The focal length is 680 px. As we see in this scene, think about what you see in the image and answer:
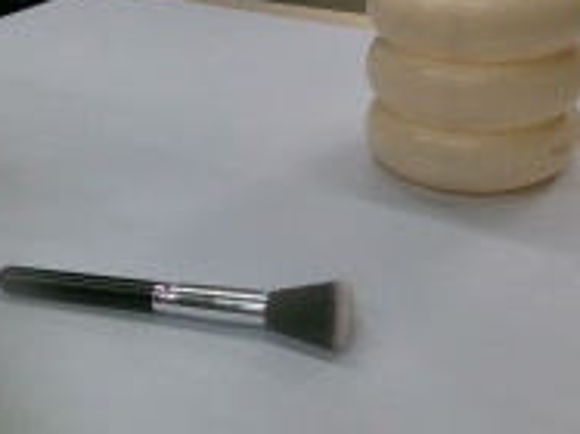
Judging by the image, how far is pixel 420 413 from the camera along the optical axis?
0.219 m

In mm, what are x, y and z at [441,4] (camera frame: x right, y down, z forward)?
(62, -88, 286)

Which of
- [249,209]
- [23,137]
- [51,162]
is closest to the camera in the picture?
[249,209]

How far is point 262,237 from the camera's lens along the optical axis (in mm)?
306

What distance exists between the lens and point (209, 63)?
504 millimetres

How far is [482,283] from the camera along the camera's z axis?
27.4 cm

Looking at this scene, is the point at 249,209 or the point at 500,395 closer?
the point at 500,395

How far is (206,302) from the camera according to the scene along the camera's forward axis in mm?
255

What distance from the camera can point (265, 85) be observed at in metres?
0.462

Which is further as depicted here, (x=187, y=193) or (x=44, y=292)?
(x=187, y=193)

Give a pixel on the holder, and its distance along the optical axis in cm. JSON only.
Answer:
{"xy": [485, 66], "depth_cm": 29.3}

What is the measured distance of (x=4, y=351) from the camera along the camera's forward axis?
248mm

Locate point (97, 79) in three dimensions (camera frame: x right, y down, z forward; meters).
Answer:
(-0.144, -0.103, 0.488)

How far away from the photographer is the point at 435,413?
0.719 ft

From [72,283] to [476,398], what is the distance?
0.156m

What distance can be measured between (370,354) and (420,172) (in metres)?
0.116

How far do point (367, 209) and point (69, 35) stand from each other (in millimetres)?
389

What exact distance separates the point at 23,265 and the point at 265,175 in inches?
5.26

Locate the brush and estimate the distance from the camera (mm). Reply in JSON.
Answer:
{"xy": [178, 302], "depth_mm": 257}
